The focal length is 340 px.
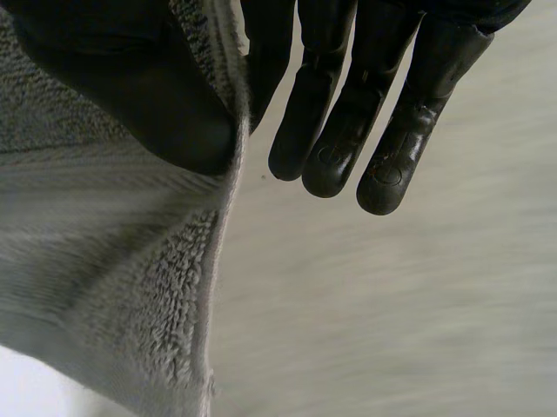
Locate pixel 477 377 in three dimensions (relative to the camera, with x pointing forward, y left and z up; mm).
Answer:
(592, -352, -301)

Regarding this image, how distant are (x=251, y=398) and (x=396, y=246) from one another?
37.2 cm

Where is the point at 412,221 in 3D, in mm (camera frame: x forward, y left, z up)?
(570, -227, -26)

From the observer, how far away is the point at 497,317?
1.905 ft

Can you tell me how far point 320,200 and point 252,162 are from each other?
0.128 metres

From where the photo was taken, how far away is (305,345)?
23.44 inches

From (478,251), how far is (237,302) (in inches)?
16.38

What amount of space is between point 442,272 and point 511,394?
0.254m

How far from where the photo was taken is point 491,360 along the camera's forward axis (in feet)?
1.931

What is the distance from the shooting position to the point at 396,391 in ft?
1.970

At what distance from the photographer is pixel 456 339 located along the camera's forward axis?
0.587 metres

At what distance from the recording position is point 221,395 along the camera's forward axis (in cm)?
60.9

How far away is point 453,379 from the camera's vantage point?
594mm

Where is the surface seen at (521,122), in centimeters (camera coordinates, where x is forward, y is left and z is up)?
(55.0, -39.9, 13.6)

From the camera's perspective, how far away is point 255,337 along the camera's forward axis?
59.6 centimetres

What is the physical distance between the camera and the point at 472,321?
0.583m

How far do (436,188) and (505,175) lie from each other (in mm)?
114

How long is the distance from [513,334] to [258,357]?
0.441 metres
